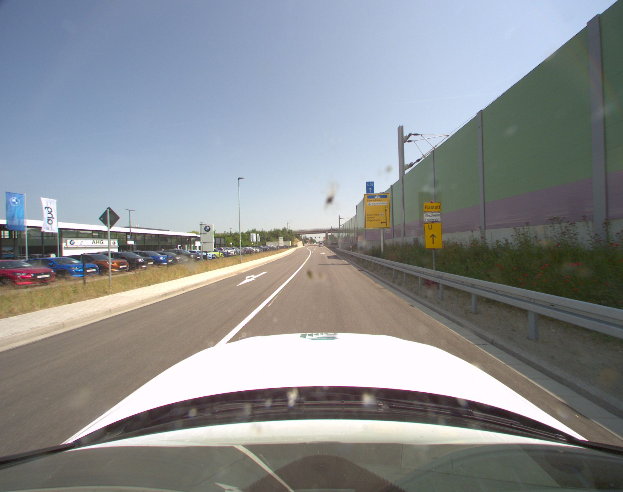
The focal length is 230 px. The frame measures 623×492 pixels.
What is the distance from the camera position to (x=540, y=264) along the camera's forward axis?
563 centimetres

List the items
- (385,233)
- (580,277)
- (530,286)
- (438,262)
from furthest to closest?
1. (385,233)
2. (438,262)
3. (530,286)
4. (580,277)

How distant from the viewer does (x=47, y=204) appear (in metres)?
25.3

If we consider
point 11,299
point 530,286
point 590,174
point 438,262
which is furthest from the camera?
point 438,262

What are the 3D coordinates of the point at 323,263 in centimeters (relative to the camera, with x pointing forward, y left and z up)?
(1919, -65, -157)

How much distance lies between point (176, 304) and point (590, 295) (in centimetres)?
945

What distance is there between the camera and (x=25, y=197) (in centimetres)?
2333

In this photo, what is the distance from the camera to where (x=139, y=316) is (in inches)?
231

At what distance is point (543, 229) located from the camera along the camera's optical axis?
6622 millimetres

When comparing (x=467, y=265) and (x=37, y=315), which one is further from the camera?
(x=467, y=265)

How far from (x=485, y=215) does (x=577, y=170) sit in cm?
329

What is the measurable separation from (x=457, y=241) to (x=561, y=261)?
5861 millimetres

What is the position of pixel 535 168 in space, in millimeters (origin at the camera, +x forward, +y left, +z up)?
(6843, -6441, 2203)

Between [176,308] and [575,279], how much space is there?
8964 mm

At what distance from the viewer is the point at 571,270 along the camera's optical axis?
4332 mm

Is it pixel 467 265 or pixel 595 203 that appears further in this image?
pixel 467 265

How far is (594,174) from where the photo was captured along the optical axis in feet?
17.6

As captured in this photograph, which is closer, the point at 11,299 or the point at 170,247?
the point at 11,299

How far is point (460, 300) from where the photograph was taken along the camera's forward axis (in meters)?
5.93

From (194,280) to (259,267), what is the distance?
7.15m

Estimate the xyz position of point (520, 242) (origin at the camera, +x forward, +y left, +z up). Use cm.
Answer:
(692, -609, 6)

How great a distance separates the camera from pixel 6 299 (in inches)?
234

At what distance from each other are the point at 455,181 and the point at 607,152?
18.9 ft
